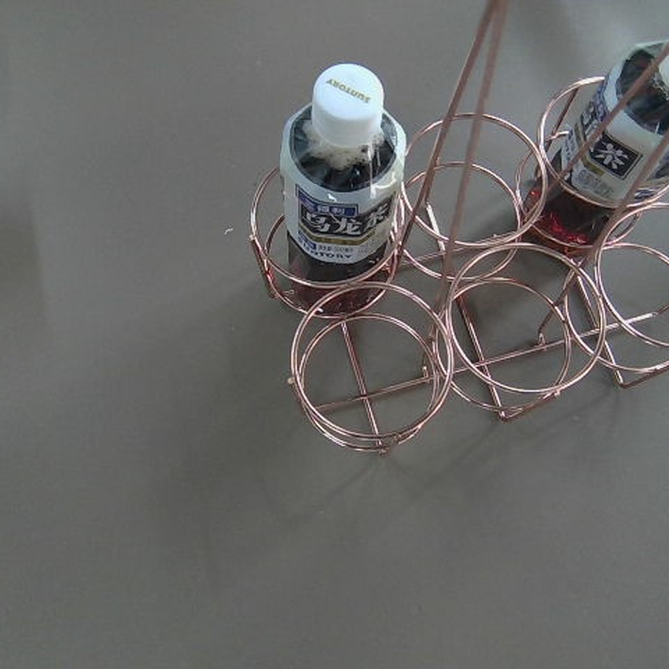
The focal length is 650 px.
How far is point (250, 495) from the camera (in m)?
0.437
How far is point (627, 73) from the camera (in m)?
0.315
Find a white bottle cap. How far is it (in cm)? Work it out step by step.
Location: (347, 96)
Endpoints: (347, 64), (347, 145)
Apparent size = 145 - 64 = 81 px
Physical size ≈ 3.3 cm
Distance = focal length · physical size / apparent size = 650 · 3.3 / 81 = 26.5 cm
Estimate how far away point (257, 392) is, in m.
0.456
